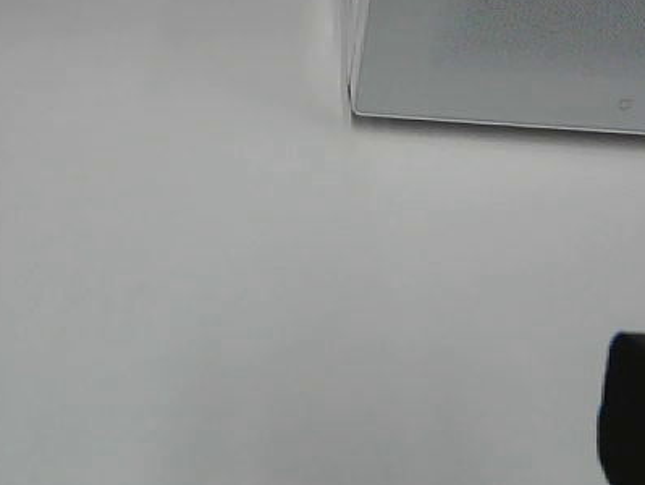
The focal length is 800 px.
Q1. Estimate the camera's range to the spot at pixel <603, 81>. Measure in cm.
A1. 47.6cm

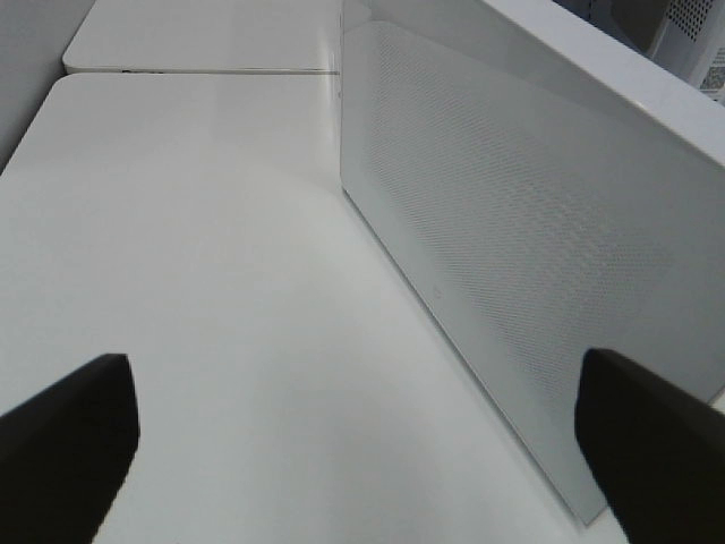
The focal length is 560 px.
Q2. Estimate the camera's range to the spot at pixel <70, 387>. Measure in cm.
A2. 9.9cm

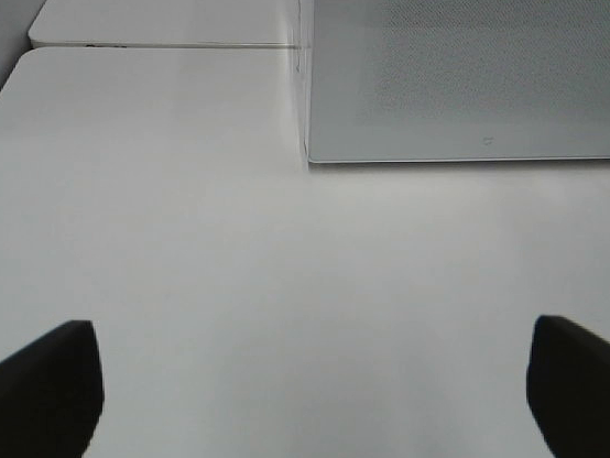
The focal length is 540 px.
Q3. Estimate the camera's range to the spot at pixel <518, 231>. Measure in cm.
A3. 46.0cm

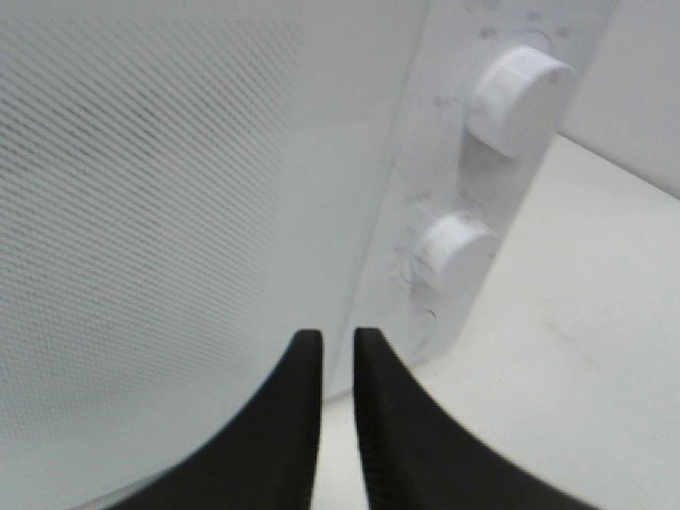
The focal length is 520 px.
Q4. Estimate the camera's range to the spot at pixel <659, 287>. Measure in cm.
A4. 40.2cm

